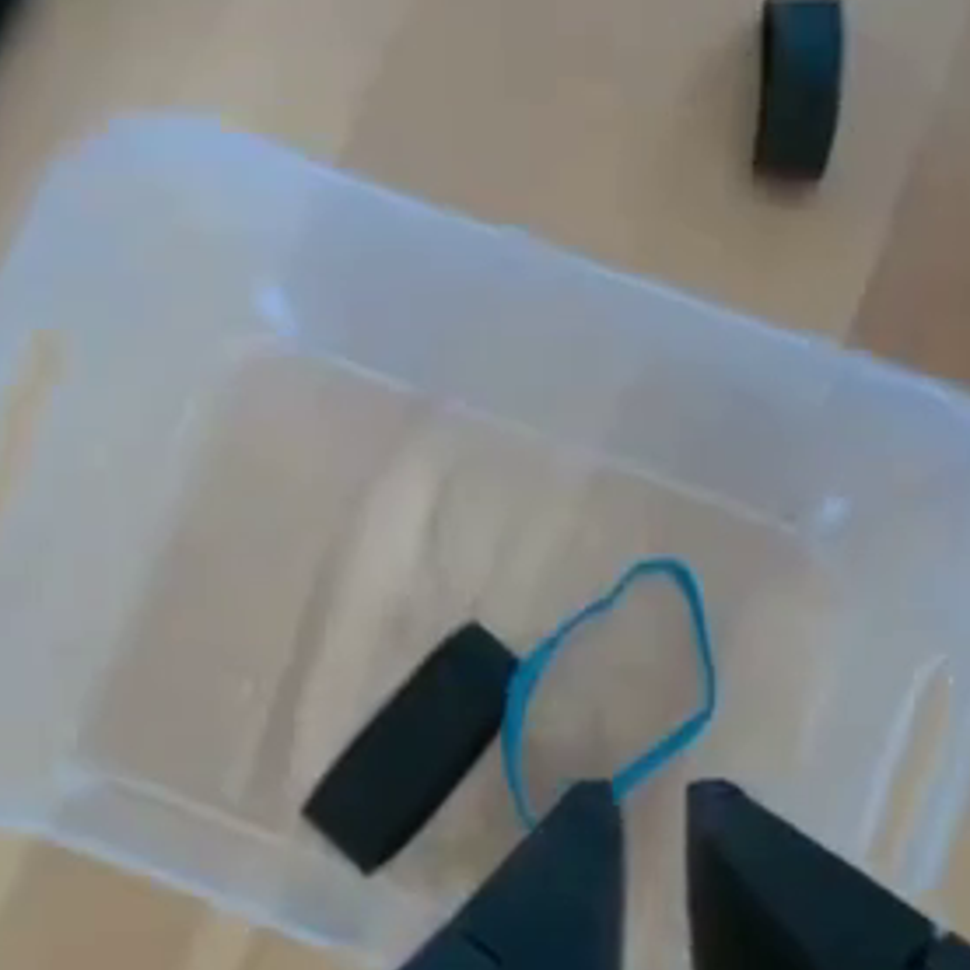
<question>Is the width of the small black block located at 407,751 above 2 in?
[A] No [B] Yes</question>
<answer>A</answer>
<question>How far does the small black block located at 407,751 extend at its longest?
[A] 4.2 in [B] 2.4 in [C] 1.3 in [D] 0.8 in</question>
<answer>B</answer>
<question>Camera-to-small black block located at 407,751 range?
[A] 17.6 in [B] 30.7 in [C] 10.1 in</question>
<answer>C</answer>
